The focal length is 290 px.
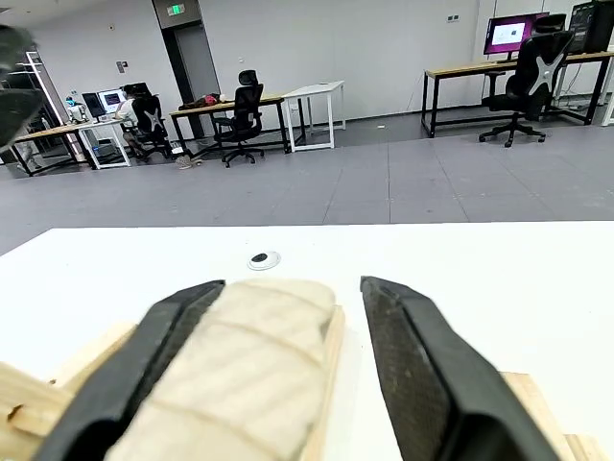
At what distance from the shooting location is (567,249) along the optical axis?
0.370 m

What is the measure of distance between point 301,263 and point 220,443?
0.378 m

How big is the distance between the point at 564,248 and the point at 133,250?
2.246 ft

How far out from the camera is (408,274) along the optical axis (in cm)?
37.9

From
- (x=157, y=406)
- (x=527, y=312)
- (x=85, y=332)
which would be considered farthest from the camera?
(x=85, y=332)

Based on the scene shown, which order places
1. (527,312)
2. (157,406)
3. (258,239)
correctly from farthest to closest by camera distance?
(258,239) > (527,312) > (157,406)

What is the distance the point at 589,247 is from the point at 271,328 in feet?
1.559

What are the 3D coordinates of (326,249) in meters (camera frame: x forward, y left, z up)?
(0.457, -0.039, 0.011)

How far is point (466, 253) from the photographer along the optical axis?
1.291 feet

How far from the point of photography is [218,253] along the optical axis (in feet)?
1.642

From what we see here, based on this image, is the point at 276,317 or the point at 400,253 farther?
the point at 400,253

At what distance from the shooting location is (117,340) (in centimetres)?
36.6

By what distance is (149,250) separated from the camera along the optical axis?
1.800 feet

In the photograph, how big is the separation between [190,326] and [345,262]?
362mm

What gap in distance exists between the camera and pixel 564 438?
0.195 meters

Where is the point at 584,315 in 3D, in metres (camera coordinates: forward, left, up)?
(0.290, -0.285, -0.059)

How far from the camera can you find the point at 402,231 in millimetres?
458

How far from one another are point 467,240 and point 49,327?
610 mm

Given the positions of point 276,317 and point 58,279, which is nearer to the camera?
point 276,317

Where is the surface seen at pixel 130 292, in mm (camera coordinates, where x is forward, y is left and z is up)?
(450, 263, -55)

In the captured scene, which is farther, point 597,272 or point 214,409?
point 597,272

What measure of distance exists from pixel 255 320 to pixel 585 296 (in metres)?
0.393

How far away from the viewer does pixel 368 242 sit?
45.2 centimetres
